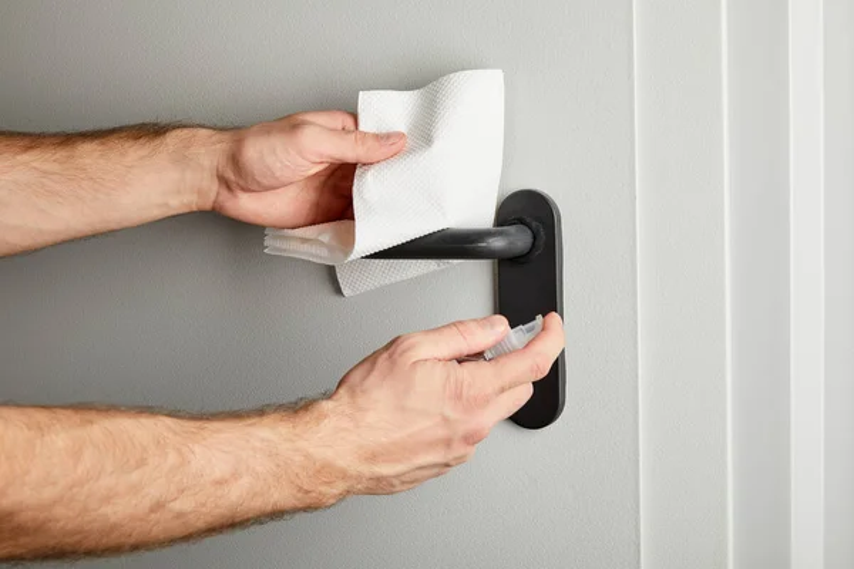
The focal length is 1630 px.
From where the picture was taken, the door lever handle is about 1095 mm away.
